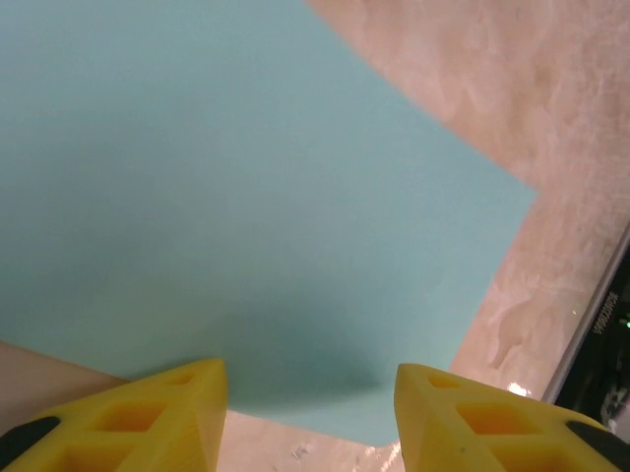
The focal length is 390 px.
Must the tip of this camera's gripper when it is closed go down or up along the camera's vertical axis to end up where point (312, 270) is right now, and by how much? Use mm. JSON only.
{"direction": "up", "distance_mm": 25}

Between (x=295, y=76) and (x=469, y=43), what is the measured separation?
0.086m

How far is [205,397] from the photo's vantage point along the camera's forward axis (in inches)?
3.03

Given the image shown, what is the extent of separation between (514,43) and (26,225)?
0.192m

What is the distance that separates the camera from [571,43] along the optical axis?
0.680ft

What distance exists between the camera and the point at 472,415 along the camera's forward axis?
0.231 feet

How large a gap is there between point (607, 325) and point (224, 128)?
1.020 ft

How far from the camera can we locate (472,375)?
17.9 cm

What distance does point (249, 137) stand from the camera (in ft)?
0.307

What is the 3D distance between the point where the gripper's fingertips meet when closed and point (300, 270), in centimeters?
3.0

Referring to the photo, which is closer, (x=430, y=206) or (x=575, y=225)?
(x=430, y=206)

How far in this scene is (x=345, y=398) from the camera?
12.6 cm

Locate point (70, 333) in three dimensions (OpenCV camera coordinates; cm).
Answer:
(-4.6, 1.8, 7.4)

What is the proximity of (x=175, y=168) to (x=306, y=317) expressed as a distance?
5.5 centimetres

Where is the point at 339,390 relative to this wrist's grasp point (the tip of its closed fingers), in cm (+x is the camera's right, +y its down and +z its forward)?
(0.9, 1.4, 3.0)

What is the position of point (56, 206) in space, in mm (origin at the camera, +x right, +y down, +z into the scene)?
(-46, -6, 71)

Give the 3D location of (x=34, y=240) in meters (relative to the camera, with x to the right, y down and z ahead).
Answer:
(-0.049, 0.000, 0.069)

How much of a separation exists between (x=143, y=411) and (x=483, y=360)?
0.535 ft

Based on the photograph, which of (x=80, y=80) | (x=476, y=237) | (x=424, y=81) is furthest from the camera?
(x=476, y=237)

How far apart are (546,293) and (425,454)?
0.636ft

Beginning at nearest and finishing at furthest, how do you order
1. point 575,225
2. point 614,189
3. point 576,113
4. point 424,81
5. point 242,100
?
point 242,100 < point 424,81 < point 576,113 < point 575,225 < point 614,189

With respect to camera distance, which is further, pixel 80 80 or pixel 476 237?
pixel 476 237

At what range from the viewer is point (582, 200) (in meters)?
0.245

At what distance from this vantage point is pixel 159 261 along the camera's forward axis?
8.4 cm

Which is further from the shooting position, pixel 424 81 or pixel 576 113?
pixel 576 113

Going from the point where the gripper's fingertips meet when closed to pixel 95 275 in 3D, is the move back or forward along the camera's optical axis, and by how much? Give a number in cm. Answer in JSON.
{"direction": "back", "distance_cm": 1.8}

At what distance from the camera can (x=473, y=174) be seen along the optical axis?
15.9 cm
